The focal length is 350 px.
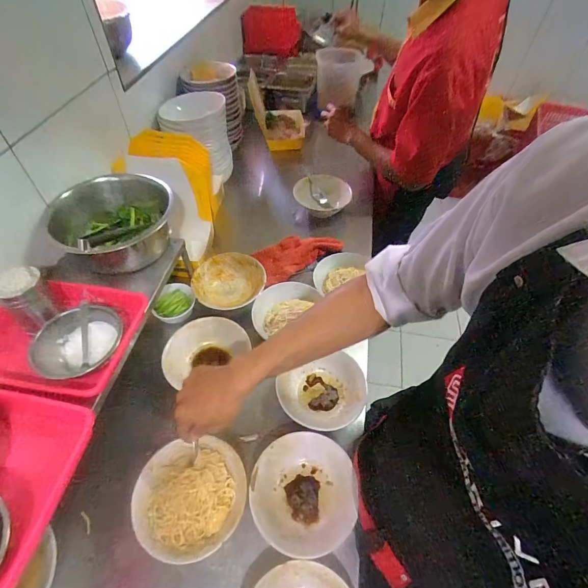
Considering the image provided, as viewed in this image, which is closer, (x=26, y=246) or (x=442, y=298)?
(x=442, y=298)

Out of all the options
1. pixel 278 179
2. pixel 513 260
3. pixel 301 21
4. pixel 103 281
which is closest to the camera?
pixel 513 260

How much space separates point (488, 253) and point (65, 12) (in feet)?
2.645

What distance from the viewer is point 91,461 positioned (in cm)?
56.1

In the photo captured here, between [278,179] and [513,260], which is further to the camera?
[278,179]

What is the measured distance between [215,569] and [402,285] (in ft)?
1.554

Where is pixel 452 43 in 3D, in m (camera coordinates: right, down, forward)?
(0.341, -0.540, 0.747)

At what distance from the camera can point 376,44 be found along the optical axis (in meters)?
1.442

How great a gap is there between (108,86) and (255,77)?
2.619 ft

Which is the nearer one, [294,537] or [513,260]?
[513,260]

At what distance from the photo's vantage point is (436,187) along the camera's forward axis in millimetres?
1090

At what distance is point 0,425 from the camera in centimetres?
43.3

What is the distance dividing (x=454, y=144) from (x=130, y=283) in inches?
36.92

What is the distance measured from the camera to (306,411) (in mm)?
611

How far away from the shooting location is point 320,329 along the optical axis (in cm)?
48.0

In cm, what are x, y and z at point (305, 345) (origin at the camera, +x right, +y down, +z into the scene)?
(1.6, 7.1, 47.8)

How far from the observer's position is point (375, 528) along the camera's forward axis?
1.453 feet

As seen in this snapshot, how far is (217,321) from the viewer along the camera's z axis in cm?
68.2

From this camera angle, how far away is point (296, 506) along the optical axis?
0.526 meters

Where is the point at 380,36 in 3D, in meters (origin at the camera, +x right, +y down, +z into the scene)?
(0.360, -1.067, 1.436)

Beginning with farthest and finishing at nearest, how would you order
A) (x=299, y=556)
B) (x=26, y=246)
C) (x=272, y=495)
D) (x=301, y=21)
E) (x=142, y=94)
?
1. (x=301, y=21)
2. (x=142, y=94)
3. (x=26, y=246)
4. (x=272, y=495)
5. (x=299, y=556)

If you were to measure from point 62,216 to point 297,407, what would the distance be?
21.00 inches

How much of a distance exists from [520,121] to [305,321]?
2312 mm
